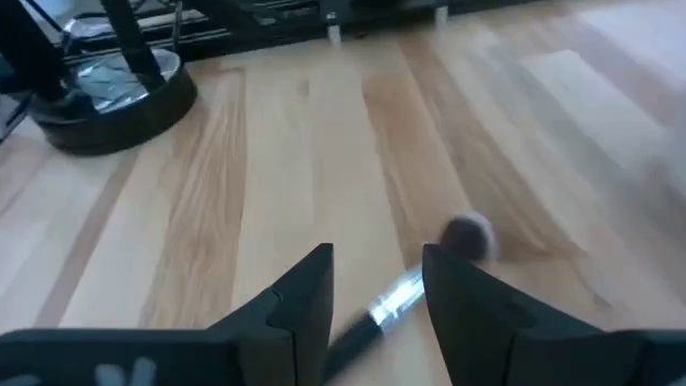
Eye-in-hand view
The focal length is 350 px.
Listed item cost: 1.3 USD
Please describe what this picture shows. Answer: The picture shows two dark gripper fingers near a brush with a dark handle and a silver ferrule on a wooden surface, with a round black base and dark metal equipment in the background.
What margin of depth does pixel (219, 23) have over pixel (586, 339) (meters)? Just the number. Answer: 0.304
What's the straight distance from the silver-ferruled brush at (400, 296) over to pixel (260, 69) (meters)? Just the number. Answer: 0.264
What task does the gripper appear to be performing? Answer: The gripper appears to be picking up or putting down a brush on a wooden surface.
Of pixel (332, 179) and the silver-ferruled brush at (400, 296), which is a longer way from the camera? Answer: pixel (332, 179)
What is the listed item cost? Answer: The listed item cost is 1.3 USD.
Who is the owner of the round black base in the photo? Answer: The photo does not show who owns the round black base, so this cannot be determined.
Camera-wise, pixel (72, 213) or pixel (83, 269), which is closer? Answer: pixel (83, 269)
